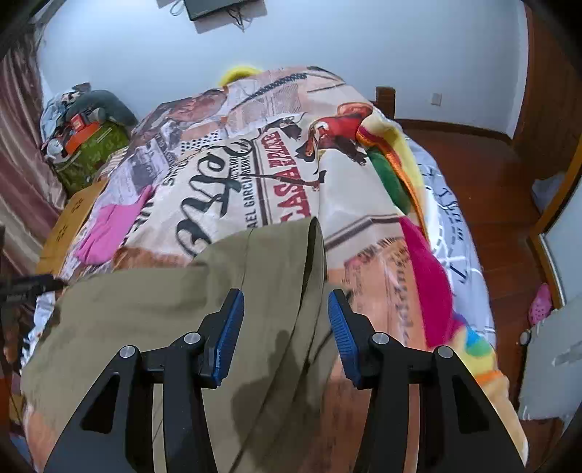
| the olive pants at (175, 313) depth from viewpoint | 0.18 meters |
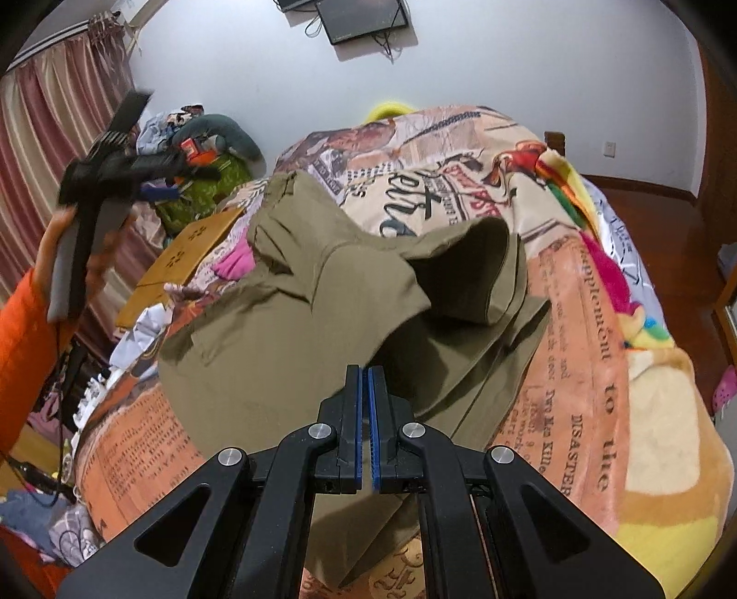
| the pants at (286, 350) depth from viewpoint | 0.21 meters |
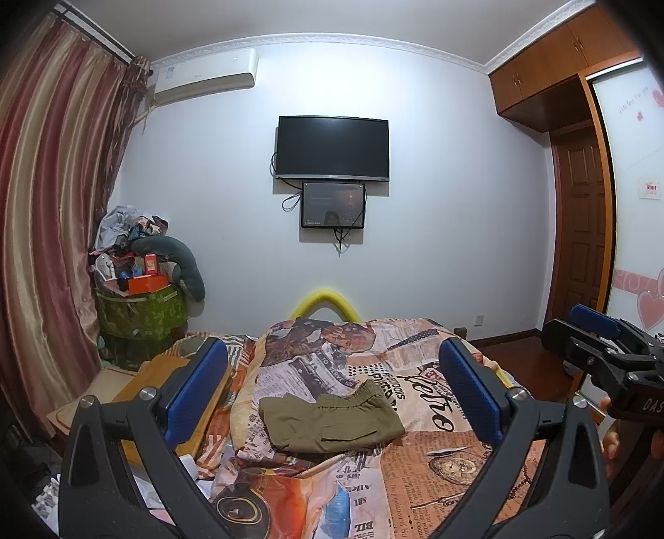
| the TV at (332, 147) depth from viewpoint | 1.51 meters |
